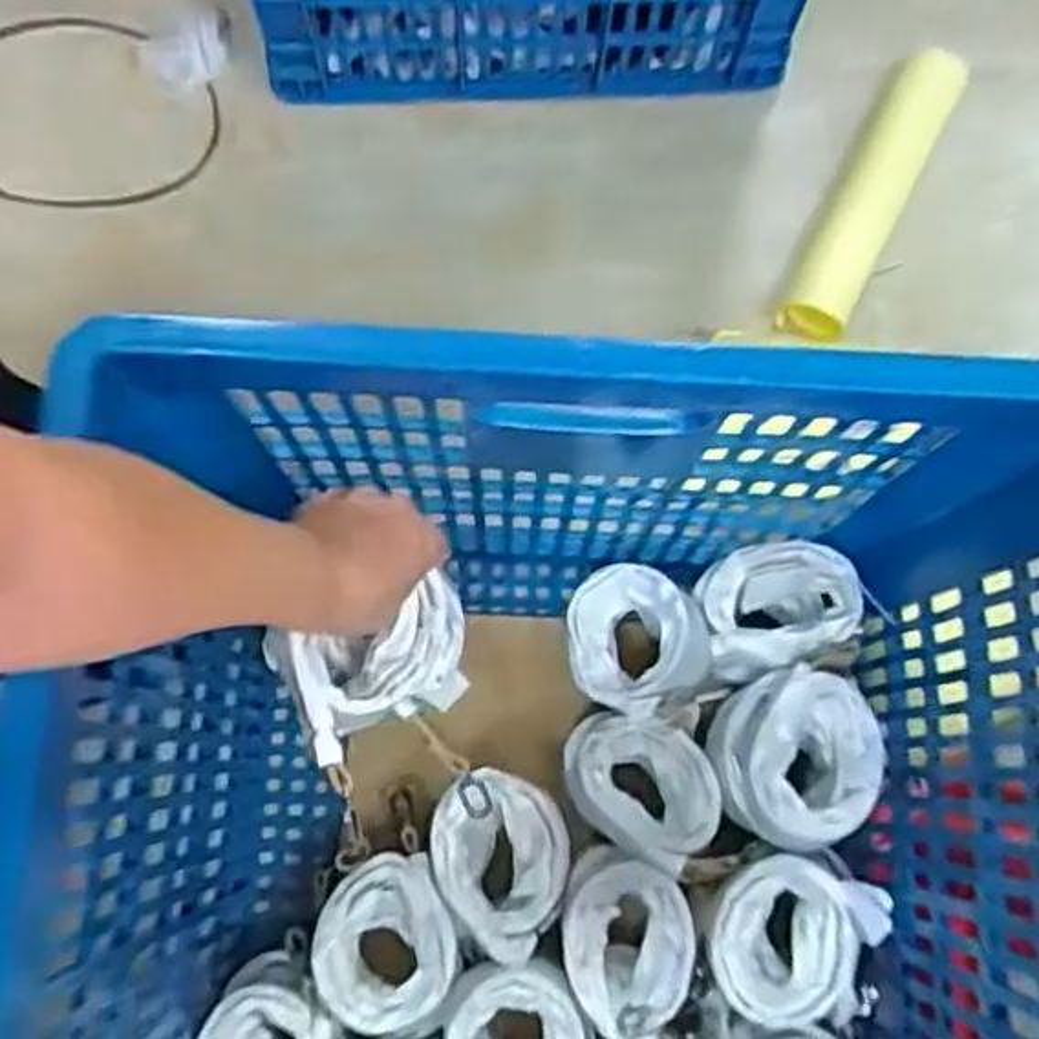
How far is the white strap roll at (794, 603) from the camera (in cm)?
74.5
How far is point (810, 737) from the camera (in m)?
0.646
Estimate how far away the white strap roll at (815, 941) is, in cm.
66.6
